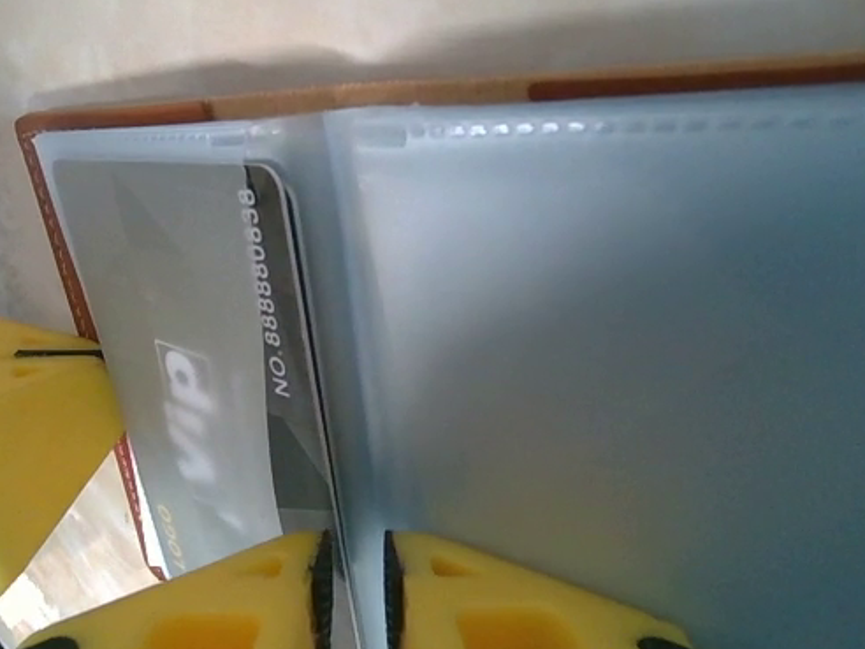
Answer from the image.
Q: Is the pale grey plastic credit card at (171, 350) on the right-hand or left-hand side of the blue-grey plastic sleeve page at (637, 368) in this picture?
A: left
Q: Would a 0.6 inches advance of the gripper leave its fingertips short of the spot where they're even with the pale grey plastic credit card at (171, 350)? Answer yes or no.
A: yes
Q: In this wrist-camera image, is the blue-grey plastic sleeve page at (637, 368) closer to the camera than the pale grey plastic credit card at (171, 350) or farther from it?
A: closer
